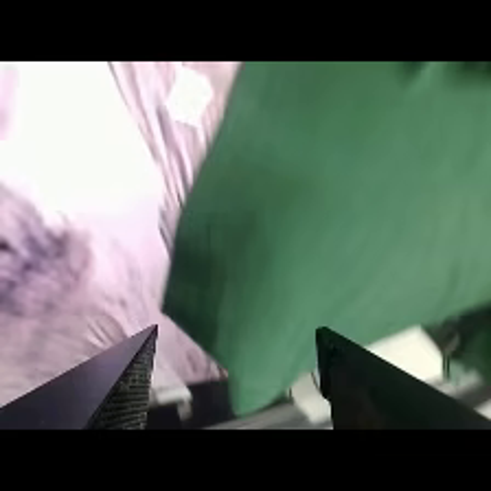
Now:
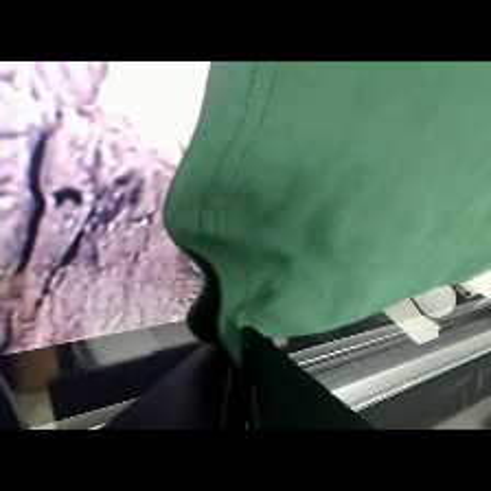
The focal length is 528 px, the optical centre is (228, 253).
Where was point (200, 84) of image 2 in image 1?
[176, 204]
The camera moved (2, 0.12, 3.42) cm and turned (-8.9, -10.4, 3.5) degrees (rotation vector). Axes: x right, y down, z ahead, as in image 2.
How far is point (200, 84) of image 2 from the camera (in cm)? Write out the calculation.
Match in image 1: (176, 204)
Lens distortion: small
With the camera's turn undone = (176, 204) rotated by (8.9, 10.4, -3.5) degrees = (267, 120)
Disparity in x = 267 - 200 = 67 px
Pixels from centre = 267 - 228 = 39 px
Depth = (focal length * move right - pixels from centre * move ahead) / disparity = (528 * 2 - 39 * 3.42) / 67 = (1056 - 133.38) / 67 = 922.62 / 67 = 13.8 cm
